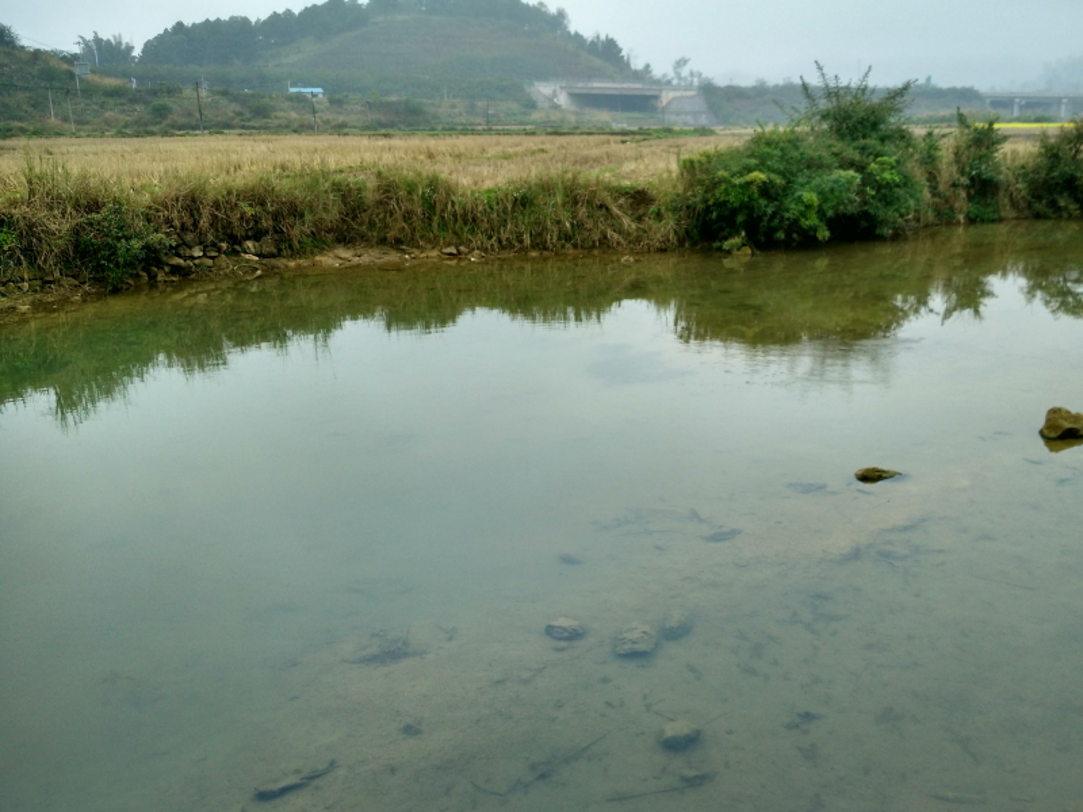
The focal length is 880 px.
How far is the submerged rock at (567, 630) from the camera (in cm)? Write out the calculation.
Edge pixels: (544, 629), (585, 629)
Real size ≈ 17.1 cm
Apparent size = 585 - 544 = 41 px
Depth = focal length × real size / apparent size = 880 × 17.1 / 41 = 367.0 cm
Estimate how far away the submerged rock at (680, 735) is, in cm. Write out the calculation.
Edge pixels: (660, 734), (701, 734)
Real size ≈ 14.4 cm
Apparent size = 701 - 660 = 41 px
Depth = focal length × real size / apparent size = 880 × 14.4 / 41 = 309.1 cm
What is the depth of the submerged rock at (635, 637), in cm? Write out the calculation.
Edge pixels: (613, 640), (658, 640)
Real size ≈ 18.3 cm
Apparent size = 658 - 613 = 45 px
Depth = focal length × real size / apparent size = 880 × 18.3 / 45 = 357.9 cm
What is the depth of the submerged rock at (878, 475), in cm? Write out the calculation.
Edge pixels: (854, 474), (902, 474)
Real size ≈ 27.7 cm
Apparent size = 902 - 854 = 48 px
Depth = focal length × real size / apparent size = 880 × 27.7 / 48 = 507.8 cm
